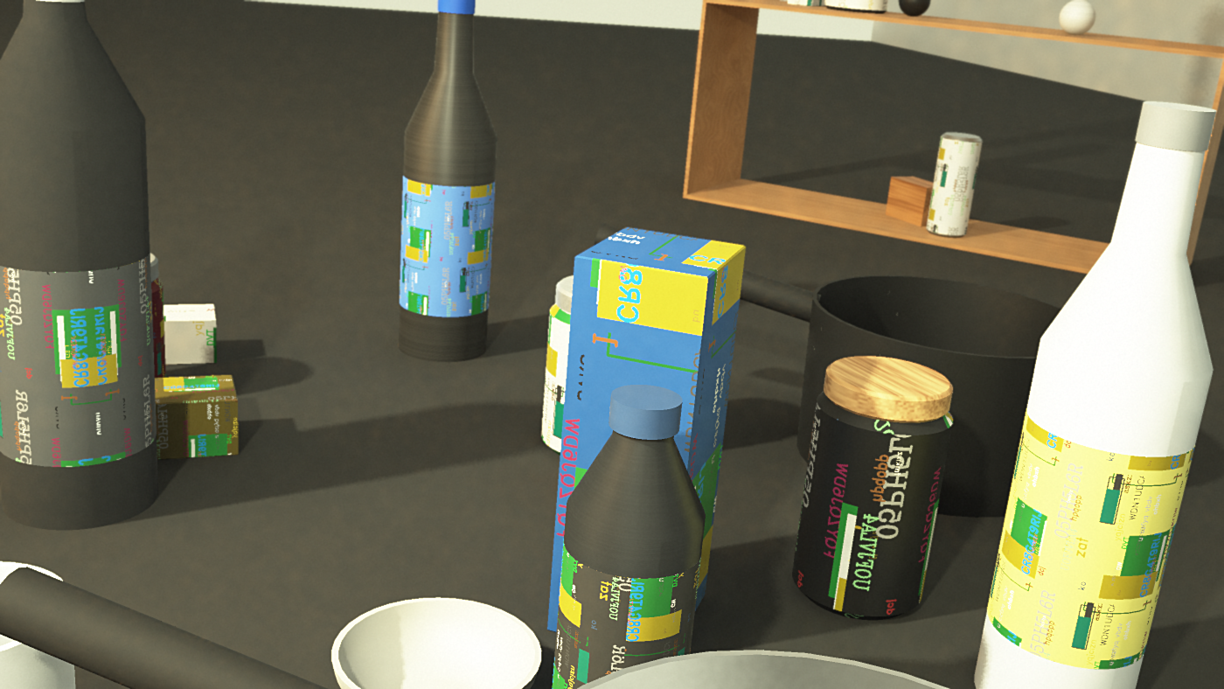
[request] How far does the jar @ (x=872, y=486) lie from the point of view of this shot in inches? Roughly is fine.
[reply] about 26 in
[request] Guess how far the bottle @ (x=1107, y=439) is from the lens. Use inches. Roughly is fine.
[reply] about 22 in
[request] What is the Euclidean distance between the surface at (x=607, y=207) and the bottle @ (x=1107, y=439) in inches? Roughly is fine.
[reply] about 47 in
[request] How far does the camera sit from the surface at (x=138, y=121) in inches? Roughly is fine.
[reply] about 27 in
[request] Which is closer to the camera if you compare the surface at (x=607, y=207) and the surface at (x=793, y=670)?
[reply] the surface at (x=793, y=670)
